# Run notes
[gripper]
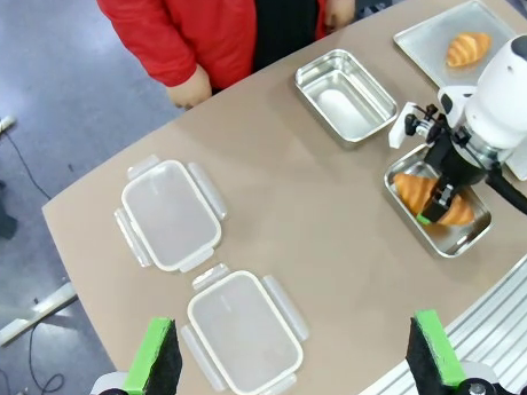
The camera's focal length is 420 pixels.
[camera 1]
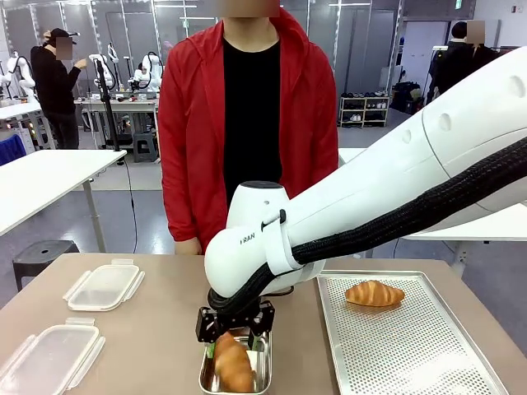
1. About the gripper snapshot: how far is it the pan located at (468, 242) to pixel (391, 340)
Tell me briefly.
Estimated: 208 millimetres.
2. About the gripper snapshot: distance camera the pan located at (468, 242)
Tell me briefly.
625 millimetres from the camera.
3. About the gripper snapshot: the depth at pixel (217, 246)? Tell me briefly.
696 millimetres.
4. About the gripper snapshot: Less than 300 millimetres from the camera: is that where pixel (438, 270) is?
no
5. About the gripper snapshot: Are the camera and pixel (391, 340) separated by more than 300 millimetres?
yes
